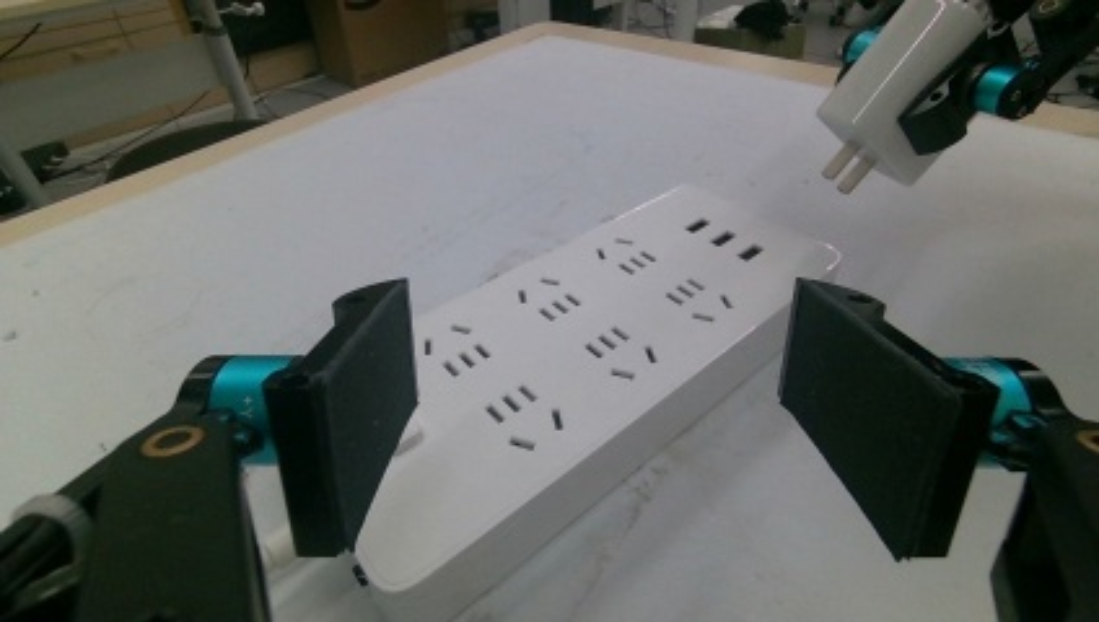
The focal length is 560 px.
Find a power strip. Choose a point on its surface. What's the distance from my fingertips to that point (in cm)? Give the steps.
Where the fingertips would meet: at (597, 348), depth ≈ 11.4 cm
Power strip: at (579, 358), depth ≈ 19.3 cm
Forward = object depth − fingertip depth = 19.3 − 11.4 = 7.9 cm
Right of the fingertips ≈ 0.0 cm
Down from the fingertips ≈ 0.9 cm
Straight-line distance = √(forward² + right² + down²) = √(7.9² + 0.0² + 0.9²) = 8.0 cm
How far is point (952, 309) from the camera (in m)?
0.253
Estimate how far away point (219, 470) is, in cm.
6.0
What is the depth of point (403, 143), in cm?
40.4
